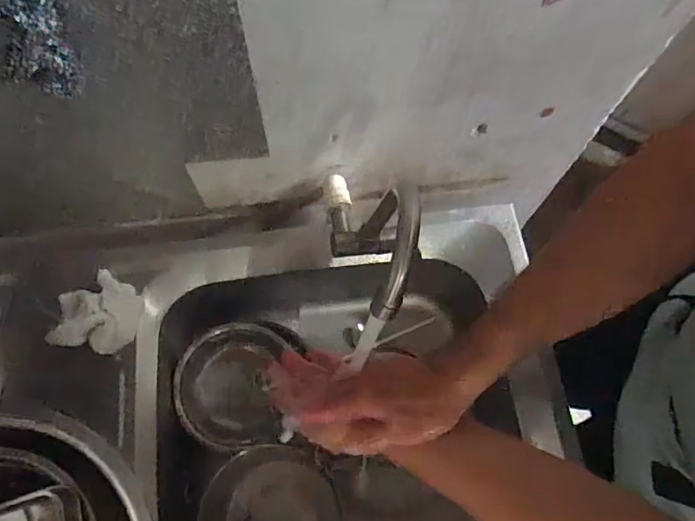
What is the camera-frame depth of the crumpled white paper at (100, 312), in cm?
59.3
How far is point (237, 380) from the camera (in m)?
0.658
